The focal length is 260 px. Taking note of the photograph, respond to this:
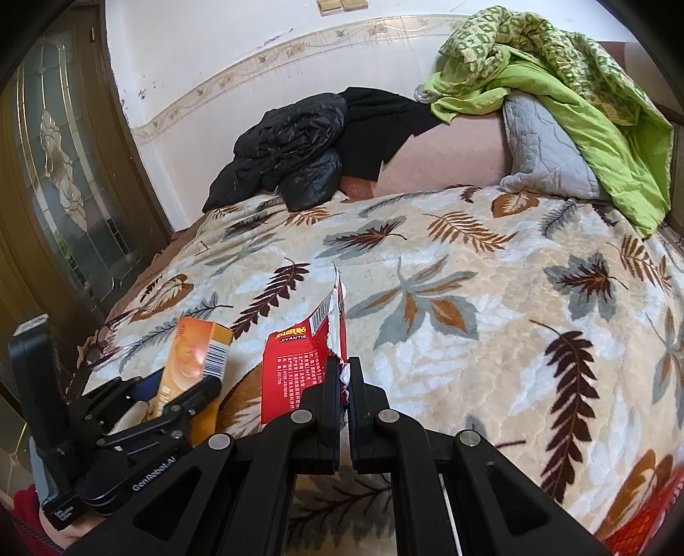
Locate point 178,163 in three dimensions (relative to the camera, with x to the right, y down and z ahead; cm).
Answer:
(-73.3, -61.2, 93.6)

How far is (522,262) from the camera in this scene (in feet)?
0.94

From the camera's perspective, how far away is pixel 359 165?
0.62 metres

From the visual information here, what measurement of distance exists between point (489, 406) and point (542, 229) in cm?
33.6

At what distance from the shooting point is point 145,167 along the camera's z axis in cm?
86.2

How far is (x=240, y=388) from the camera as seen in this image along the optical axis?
0.803ft

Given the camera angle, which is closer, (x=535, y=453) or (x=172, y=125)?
(x=535, y=453)

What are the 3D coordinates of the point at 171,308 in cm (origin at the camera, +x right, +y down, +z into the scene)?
(-30.9, 2.3, 41.8)

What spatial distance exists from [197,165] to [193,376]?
1.12 meters

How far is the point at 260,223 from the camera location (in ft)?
2.04

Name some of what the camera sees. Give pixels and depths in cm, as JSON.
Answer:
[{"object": "red carton", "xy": [295, 377], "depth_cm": 14.1}]

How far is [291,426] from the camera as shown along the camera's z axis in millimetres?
70

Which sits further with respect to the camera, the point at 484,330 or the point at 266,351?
the point at 484,330

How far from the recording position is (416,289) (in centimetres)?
30.4

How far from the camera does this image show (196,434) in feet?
0.53

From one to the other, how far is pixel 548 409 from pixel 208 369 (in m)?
0.27

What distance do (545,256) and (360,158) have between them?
505 mm

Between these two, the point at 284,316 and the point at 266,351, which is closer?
the point at 266,351
